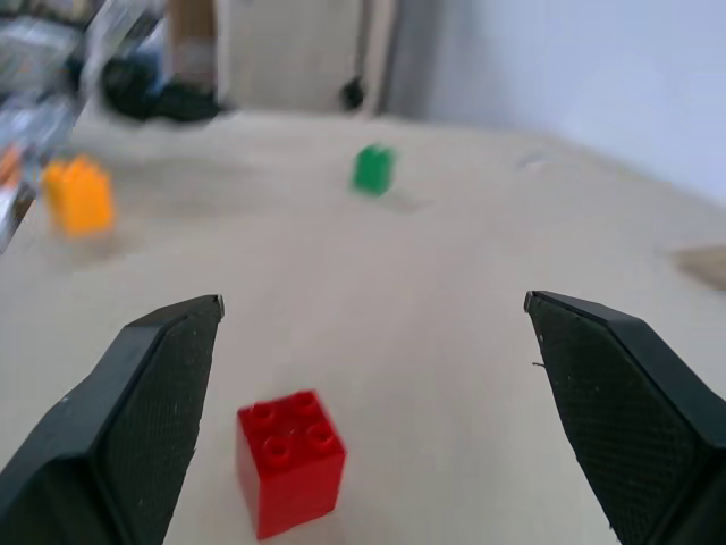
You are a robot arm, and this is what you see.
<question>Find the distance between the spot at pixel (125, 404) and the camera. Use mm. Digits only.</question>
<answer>60</answer>
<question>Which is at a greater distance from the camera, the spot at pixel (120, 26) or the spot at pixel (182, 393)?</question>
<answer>spot at pixel (120, 26)</answer>
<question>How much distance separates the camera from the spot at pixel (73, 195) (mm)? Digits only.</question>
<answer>302</answer>
